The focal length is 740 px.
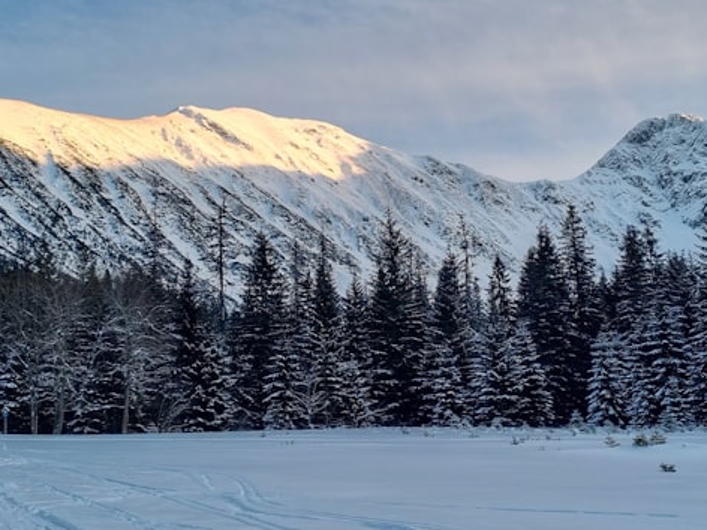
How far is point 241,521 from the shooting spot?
1059 centimetres

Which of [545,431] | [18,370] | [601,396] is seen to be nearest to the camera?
[545,431]

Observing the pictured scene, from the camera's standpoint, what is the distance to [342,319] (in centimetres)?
4799

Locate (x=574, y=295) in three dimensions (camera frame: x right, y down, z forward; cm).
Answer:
(1485, 209, 4838)

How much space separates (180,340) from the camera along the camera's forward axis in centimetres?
4538

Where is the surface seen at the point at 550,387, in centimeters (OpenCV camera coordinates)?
(1193, 737, 4390)

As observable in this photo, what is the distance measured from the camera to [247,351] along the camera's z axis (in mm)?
46615

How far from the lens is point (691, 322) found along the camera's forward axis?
38.1 m

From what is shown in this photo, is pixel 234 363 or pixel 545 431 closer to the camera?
pixel 545 431

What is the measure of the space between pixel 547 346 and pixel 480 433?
1477 cm

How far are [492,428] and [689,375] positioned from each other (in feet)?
35.5

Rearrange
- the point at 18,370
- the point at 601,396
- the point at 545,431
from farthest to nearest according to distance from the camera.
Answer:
the point at 18,370 → the point at 601,396 → the point at 545,431

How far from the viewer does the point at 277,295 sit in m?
47.7

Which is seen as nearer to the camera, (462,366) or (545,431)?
(545,431)

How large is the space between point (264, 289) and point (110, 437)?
48.7 ft

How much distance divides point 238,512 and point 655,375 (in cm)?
3220

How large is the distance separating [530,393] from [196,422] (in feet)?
62.2

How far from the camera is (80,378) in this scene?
4543 cm

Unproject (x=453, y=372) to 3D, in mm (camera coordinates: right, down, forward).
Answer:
(5919, 6233, 43115)

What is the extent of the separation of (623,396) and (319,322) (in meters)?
18.1

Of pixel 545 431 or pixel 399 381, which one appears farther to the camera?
pixel 399 381

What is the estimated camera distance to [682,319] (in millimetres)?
38066

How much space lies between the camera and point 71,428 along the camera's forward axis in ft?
155
